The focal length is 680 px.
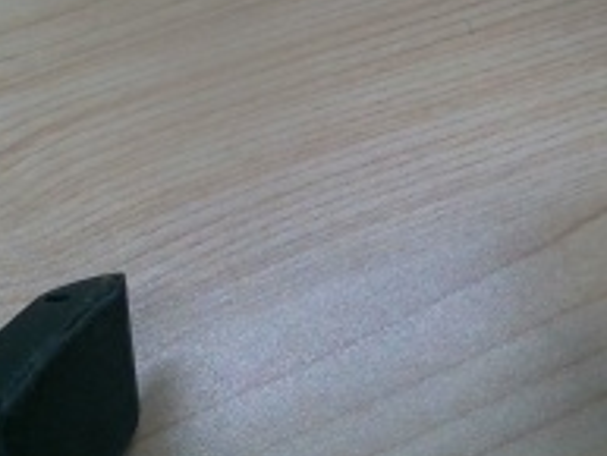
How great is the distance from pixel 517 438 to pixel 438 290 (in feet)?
0.086

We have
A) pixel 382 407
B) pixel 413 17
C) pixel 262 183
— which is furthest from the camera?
pixel 413 17

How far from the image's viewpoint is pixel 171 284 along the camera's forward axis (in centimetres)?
11.2

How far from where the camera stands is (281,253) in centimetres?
11.5

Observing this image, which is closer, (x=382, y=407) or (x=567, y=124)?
(x=382, y=407)

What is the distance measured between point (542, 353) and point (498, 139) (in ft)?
0.140

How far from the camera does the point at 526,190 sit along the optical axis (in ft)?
0.395

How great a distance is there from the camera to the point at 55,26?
0.478 feet

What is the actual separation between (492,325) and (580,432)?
0.020m

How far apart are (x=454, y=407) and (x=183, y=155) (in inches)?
2.57

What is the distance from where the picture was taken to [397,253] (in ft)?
0.374

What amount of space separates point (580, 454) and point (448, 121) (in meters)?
0.064

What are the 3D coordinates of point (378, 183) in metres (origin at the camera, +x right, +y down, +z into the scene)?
(0.014, -0.008, 0.122)

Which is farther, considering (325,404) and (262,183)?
(262,183)

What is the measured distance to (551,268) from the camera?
11.1cm

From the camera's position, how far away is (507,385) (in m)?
0.101

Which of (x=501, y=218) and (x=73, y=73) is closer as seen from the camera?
(x=501, y=218)

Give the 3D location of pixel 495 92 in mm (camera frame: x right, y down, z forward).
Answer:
(37, -26, 133)

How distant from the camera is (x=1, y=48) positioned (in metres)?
0.142

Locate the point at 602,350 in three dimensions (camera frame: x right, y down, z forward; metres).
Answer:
(0.046, 0.019, 0.103)

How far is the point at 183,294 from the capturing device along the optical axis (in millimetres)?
111

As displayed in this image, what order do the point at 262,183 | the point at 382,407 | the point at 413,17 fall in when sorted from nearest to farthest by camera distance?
the point at 382,407
the point at 262,183
the point at 413,17

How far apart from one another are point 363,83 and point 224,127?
1.13 inches
